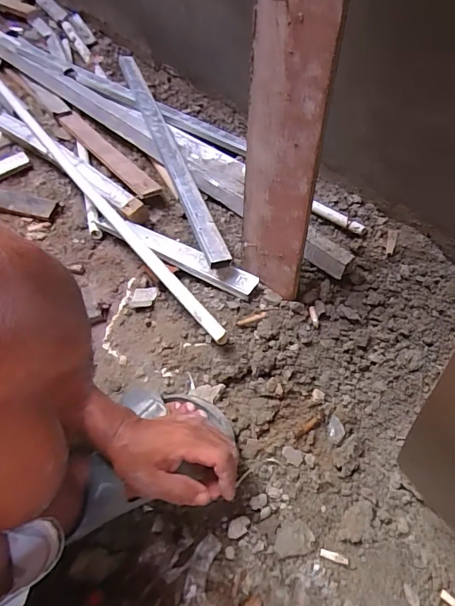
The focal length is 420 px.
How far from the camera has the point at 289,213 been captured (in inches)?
18.36

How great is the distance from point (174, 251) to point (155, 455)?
0.985ft

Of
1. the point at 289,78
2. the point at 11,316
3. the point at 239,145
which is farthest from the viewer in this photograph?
the point at 239,145

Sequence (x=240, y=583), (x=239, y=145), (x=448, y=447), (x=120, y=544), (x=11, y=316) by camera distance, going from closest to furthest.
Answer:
(x=11, y=316) → (x=448, y=447) → (x=240, y=583) → (x=120, y=544) → (x=239, y=145)

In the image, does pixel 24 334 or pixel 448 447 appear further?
pixel 448 447

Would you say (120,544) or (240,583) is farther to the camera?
(120,544)

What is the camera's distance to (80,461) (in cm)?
47.4

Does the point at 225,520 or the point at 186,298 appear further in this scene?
the point at 186,298

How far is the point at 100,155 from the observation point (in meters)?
0.774

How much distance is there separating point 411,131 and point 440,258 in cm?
18.2

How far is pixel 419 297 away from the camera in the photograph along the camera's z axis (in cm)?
54.3

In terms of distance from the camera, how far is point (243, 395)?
51.5cm

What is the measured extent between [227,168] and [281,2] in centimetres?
34.5

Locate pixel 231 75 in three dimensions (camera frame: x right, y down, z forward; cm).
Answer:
(1.6, -39.6, 71.9)

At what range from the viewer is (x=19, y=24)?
112.4cm

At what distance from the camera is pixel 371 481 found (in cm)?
48.8

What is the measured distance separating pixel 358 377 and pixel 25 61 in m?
0.895

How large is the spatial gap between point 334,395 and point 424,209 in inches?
10.97

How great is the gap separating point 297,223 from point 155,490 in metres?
0.301

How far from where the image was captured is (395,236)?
573 millimetres

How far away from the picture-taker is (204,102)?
82.4 centimetres

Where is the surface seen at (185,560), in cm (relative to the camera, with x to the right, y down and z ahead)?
(-3.3, 25.4, 44.9)

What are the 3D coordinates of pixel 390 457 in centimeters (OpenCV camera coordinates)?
(20.5, 18.9, 49.3)
